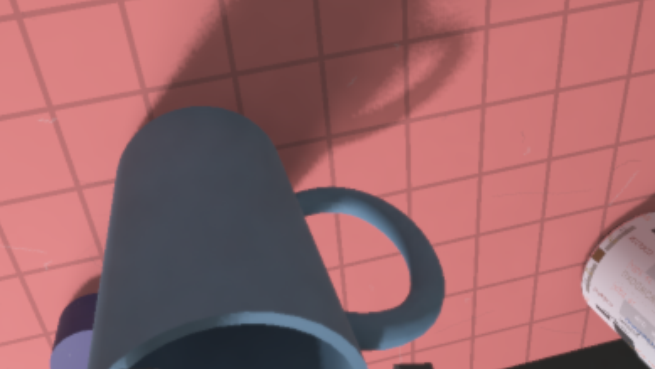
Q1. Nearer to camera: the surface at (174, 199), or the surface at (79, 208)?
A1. The surface at (174, 199)

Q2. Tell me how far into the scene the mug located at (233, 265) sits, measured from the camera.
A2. 5.0 in

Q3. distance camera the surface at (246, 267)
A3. 5.0 in

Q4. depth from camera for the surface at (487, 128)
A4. 9.8 in

